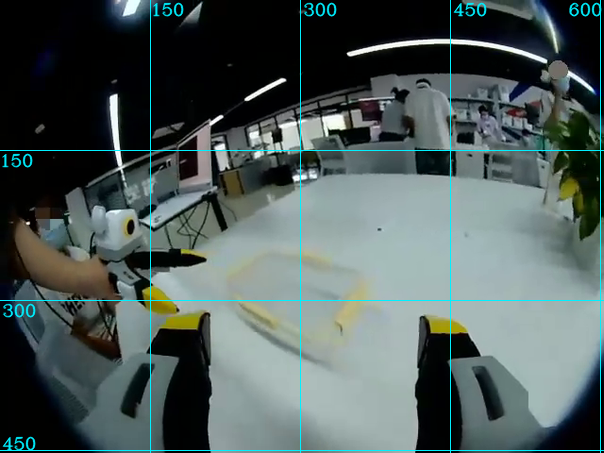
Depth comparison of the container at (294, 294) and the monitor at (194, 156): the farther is the monitor.
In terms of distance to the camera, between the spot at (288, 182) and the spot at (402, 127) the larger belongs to the spot at (288, 182).
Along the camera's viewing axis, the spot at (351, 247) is 40.7 cm out.
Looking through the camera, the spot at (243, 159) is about 518.5 cm away.
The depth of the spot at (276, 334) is 24.6 cm.
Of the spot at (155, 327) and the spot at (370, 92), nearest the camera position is the spot at (155, 327).
